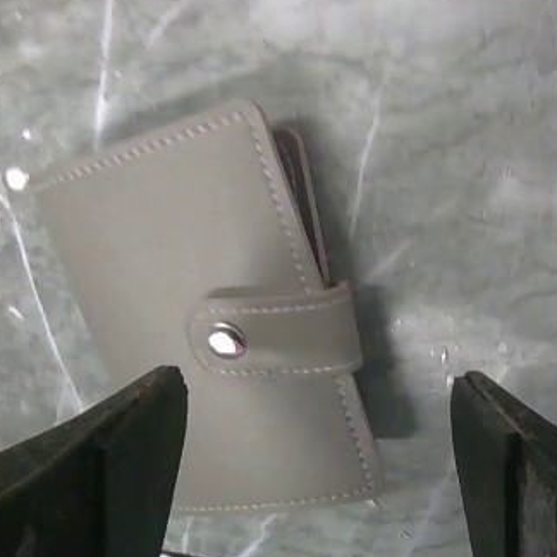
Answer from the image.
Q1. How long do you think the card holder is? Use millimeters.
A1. 111

